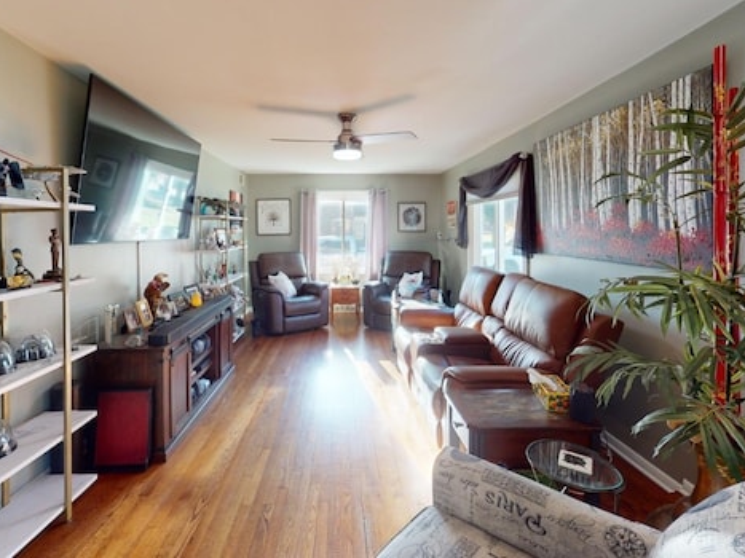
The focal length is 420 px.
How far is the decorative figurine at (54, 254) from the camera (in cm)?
203.9
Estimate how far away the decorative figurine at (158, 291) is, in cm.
316.0
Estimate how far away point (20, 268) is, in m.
1.860
